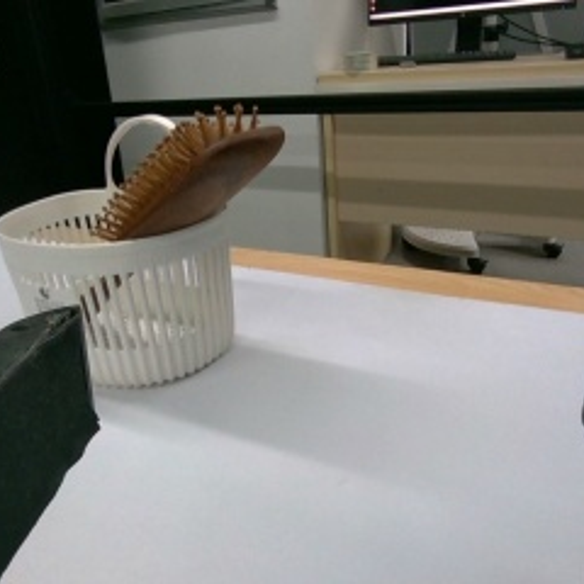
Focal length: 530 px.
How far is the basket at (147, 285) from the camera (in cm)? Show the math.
True size ≈ 13.4 cm
Edge pixels: (15, 288), (229, 288)
Size in the image = 229 − 15 = 214 px
Distance from the camera = focal length × true size ÷ size in the image = 530 × 13.4 ÷ 214 = 33.2 cm
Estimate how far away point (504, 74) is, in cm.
124.4
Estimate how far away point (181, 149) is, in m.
0.271
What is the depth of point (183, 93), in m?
1.613
